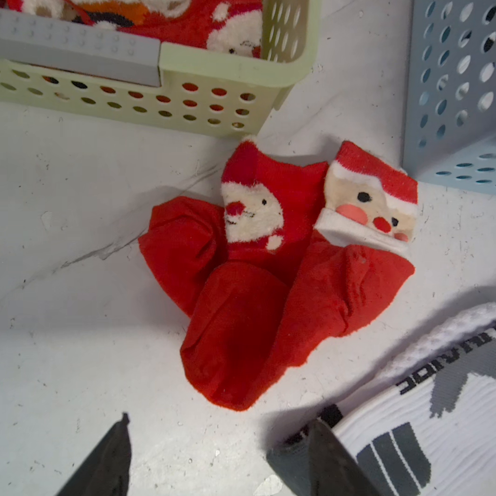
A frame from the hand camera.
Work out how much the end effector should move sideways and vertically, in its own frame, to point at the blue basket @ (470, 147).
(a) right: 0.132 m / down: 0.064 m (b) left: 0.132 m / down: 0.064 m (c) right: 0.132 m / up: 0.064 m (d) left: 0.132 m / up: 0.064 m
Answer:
(c)
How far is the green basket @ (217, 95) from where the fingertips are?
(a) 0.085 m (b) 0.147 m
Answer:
(b)
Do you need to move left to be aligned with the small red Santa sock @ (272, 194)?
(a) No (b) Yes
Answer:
(a)
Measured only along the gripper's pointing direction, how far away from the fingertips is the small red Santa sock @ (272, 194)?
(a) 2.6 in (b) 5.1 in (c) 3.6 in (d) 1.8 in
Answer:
(b)
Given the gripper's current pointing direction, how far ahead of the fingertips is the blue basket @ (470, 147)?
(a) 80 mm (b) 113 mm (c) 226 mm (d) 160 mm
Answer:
(b)
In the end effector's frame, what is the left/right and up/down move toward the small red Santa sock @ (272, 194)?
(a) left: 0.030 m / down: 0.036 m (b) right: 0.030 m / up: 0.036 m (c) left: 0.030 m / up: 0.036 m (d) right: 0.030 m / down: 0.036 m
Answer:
(b)
